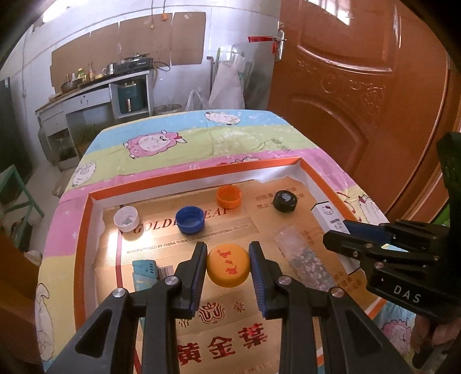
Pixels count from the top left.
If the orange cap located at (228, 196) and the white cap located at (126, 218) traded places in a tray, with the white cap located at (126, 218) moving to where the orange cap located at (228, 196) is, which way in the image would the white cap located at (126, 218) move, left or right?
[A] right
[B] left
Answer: [A]
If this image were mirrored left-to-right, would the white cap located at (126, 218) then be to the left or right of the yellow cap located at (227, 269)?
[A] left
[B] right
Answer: [B]
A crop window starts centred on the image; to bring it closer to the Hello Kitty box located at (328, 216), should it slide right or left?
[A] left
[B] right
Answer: [B]
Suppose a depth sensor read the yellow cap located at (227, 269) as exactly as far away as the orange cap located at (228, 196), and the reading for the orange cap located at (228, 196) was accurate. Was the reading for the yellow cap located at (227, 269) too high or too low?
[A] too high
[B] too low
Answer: [A]
